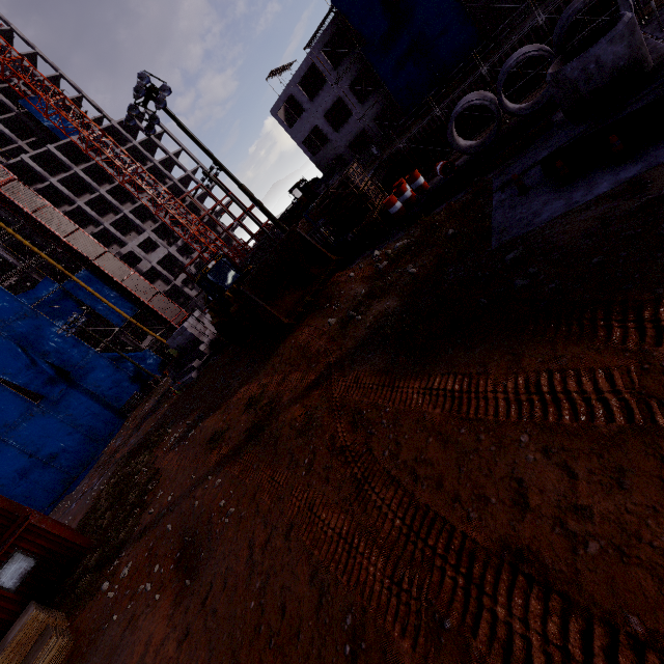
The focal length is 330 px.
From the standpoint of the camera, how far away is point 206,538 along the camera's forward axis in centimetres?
745

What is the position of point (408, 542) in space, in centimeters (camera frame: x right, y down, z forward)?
(90, 249, 393)

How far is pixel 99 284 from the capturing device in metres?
43.5

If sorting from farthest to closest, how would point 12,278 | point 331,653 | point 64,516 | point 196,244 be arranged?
point 196,244, point 12,278, point 64,516, point 331,653

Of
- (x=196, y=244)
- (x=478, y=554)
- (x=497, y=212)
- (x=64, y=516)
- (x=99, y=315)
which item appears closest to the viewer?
(x=478, y=554)

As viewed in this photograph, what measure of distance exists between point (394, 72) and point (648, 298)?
1416 inches

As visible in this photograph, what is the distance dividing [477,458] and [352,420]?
109 inches

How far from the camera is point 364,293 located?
1001 centimetres

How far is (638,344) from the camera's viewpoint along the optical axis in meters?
3.60

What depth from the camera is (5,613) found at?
11.2m

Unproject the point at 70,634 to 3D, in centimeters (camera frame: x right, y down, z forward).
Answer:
(-681, 786, 863)

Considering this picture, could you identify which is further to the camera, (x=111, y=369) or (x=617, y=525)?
(x=111, y=369)

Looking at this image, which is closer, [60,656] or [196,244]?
[60,656]

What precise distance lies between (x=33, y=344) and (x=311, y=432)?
146ft

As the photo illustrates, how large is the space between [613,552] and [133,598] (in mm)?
10139

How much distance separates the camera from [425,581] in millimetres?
3521

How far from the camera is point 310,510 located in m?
5.58

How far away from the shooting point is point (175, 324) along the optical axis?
50.2 m

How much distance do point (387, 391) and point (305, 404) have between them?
2735 mm

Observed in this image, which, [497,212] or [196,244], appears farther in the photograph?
[196,244]

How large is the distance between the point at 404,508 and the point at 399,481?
365mm

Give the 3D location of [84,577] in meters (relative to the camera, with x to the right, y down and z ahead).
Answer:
(-8.20, 8.14, 11.01)

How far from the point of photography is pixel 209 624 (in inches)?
217
